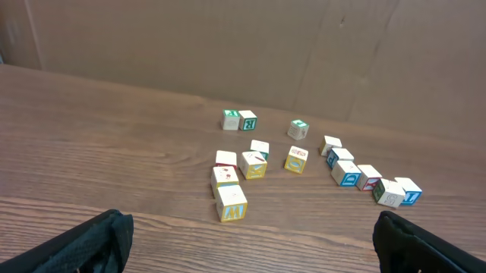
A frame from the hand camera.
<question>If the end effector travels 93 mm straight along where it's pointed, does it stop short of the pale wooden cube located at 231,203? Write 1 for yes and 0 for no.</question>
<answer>1</answer>
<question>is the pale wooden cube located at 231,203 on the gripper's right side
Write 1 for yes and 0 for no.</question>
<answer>0</answer>
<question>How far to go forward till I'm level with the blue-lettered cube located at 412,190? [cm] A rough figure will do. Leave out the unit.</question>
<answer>23</answer>
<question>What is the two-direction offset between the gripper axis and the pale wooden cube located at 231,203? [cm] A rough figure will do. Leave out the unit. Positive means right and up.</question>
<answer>[-1, -12]</answer>
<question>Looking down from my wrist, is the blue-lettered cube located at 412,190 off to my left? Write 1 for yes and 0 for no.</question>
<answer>0</answer>
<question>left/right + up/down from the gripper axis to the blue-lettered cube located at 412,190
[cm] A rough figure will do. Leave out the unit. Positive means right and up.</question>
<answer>[26, -17]</answer>
